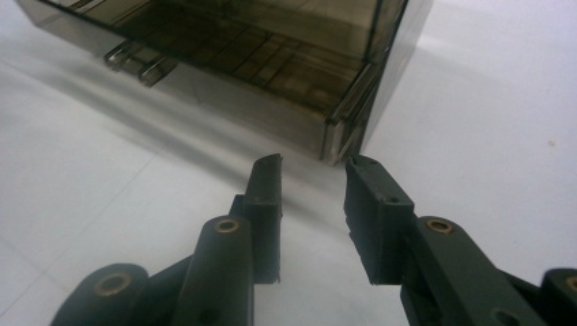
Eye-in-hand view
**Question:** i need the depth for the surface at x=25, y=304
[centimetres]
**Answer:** 14.2 cm

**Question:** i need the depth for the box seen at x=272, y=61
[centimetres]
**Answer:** 20.4 cm

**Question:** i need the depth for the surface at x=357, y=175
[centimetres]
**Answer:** 8.7 cm

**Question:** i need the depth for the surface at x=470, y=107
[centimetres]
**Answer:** 20.1 cm

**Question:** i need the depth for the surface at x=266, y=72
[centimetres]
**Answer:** 20.2 cm

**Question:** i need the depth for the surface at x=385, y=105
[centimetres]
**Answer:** 19.4 cm

